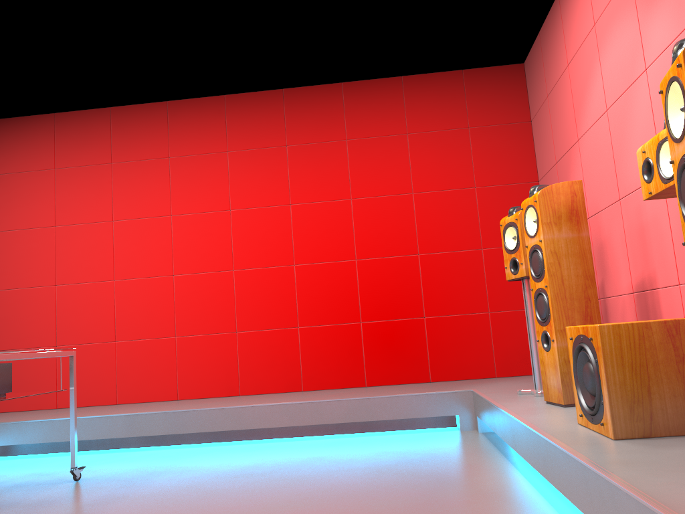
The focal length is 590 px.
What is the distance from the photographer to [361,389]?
14.6ft

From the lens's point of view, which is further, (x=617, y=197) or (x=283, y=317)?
(x=283, y=317)

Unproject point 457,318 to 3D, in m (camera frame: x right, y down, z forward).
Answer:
(0.90, 0.48, 4.62)

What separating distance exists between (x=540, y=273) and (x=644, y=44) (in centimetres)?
115

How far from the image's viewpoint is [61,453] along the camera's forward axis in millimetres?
4092

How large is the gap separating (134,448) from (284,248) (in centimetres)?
184

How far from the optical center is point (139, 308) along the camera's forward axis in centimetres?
484

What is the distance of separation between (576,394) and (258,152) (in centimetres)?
344

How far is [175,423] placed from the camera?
389 cm

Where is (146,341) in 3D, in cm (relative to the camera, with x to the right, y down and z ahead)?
(-158, 68, 479)

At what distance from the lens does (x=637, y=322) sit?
1.90 metres

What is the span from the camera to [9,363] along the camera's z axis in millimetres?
2864

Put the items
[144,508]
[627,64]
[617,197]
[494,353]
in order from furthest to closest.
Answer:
[494,353]
[617,197]
[627,64]
[144,508]

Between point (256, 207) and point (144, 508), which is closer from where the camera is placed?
point (144, 508)

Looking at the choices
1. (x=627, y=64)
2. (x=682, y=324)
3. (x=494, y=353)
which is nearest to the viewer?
(x=682, y=324)

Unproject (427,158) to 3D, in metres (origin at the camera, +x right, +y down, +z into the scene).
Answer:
(0.69, -0.79, 4.81)

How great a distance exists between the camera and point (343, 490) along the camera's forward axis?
8.16ft

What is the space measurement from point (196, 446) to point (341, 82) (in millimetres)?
3057

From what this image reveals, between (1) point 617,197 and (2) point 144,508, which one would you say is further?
(1) point 617,197

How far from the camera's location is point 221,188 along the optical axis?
4917mm

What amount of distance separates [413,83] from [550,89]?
45.3 inches

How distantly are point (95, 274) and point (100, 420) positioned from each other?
1422 millimetres

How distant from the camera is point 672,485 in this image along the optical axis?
1.32m
